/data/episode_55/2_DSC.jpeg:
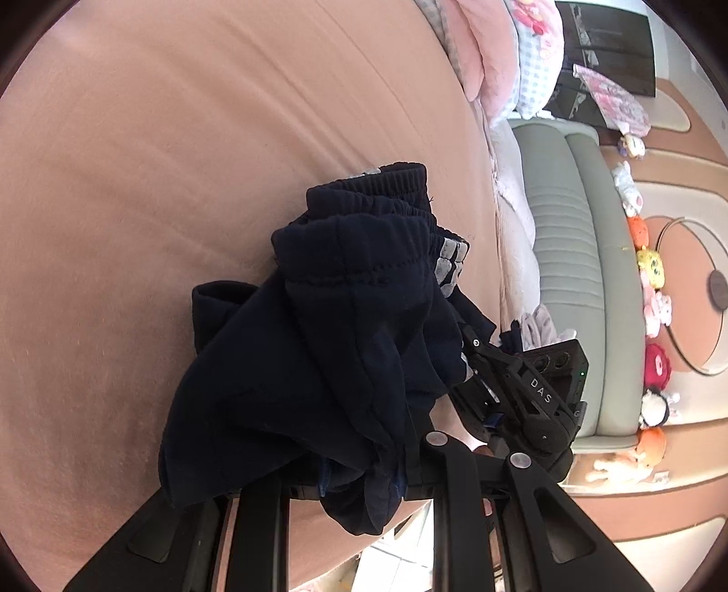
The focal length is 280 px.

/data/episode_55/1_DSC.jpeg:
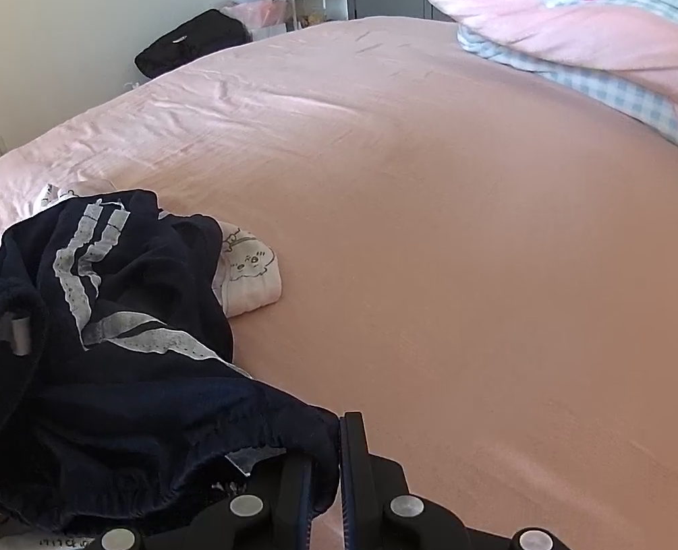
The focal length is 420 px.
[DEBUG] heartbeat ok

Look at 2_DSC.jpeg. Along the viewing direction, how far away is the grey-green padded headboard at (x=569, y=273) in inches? 31.3 inches
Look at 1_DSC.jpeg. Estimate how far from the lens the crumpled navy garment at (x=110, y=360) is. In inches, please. 5.4 inches
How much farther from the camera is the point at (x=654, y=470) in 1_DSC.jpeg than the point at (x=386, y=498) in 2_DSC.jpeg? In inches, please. 1.7 inches
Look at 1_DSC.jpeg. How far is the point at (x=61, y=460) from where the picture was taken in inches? 4.2 inches
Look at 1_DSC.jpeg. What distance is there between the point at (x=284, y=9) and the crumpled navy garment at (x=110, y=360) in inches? 80.6 inches
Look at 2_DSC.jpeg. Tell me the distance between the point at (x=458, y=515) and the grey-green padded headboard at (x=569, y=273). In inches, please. 41.0 inches
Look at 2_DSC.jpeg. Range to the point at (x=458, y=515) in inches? 2.1 inches
